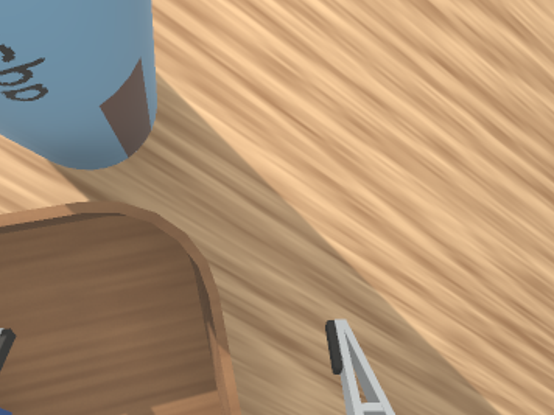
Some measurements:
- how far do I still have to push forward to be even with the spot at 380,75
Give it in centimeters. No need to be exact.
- 11 centimeters
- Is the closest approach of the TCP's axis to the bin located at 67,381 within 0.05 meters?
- no
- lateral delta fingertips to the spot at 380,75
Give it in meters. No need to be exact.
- right 0.08 meters
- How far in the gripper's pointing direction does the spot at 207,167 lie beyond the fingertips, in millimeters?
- 70 millimeters
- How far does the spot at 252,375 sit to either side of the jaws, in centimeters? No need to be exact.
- right 3 centimeters
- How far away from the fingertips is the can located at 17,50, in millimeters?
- 83 millimeters
